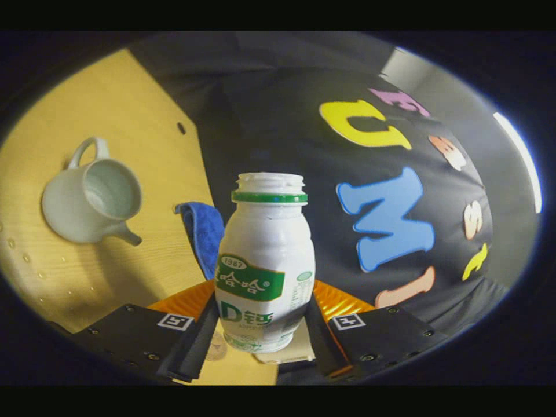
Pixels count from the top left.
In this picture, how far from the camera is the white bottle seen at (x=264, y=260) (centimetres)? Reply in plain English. The white bottle seen at (x=264, y=260) sits 8.1 cm from the camera.
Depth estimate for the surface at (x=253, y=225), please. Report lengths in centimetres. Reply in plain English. The depth of the surface at (x=253, y=225) is 8.6 cm.
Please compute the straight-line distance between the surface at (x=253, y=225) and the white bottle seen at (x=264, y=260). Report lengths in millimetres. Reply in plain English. A straight line from the surface at (x=253, y=225) to the white bottle seen at (x=264, y=260) would be 21 mm long.
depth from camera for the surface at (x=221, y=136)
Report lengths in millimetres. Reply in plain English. From the lens, the surface at (x=221, y=136) is about 556 mm away.
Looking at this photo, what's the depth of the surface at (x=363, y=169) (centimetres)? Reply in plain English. Measured from the camera, the surface at (x=363, y=169) is 50.8 cm away.
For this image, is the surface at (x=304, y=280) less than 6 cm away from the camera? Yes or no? no
